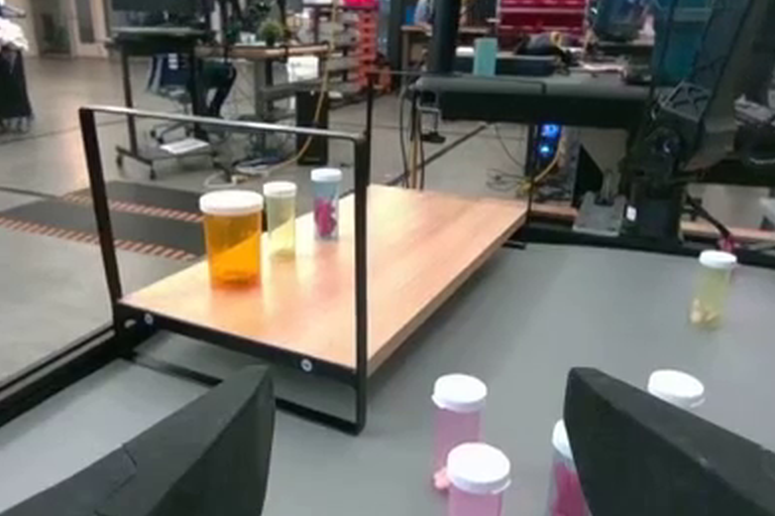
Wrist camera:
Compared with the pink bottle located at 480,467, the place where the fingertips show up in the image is higher.
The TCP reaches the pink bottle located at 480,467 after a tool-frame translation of 1.5 inches right, 4.3 inches down and 5.2 inches forward.
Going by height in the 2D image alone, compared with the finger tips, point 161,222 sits higher.
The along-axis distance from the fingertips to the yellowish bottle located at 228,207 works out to 14.4 inches.
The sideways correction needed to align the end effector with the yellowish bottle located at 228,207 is 4.4 inches left.
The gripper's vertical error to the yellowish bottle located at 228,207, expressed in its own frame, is 2.1 inches down.
